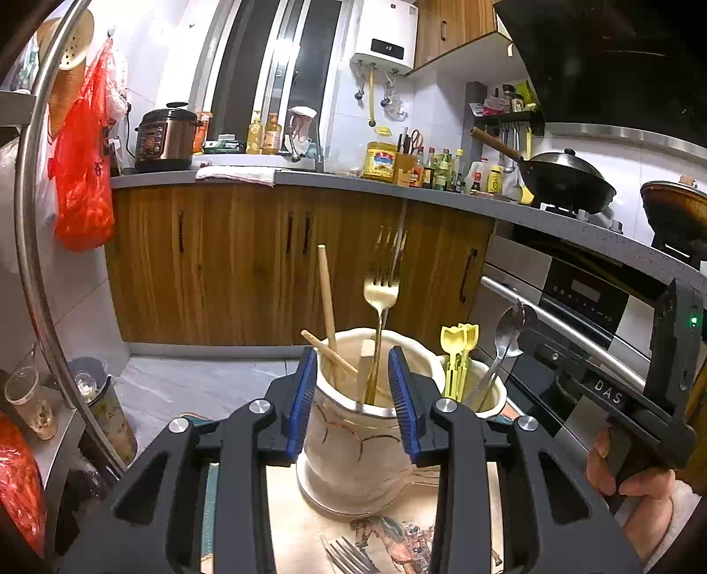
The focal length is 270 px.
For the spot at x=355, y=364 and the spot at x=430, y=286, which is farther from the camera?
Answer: the spot at x=430, y=286
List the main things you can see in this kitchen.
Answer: In view are a robot gripper, a white cup holding a fork and sticks, yellow utensils, spoons, wooden cabinets, a rice cooker, bottles, a wok, an oven, a water heater, plastic bags and a person's hand.
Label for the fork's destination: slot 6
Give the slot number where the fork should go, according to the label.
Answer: Slot 6
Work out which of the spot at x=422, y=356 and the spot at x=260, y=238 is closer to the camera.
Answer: the spot at x=422, y=356
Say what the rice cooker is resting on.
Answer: The rice cooker is on the grey countertop, near the window.
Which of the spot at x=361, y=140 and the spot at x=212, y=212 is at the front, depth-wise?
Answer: the spot at x=212, y=212
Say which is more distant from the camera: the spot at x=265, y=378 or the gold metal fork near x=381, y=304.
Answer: the spot at x=265, y=378
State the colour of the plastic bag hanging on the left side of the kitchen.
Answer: The hanging plastic bag is red.
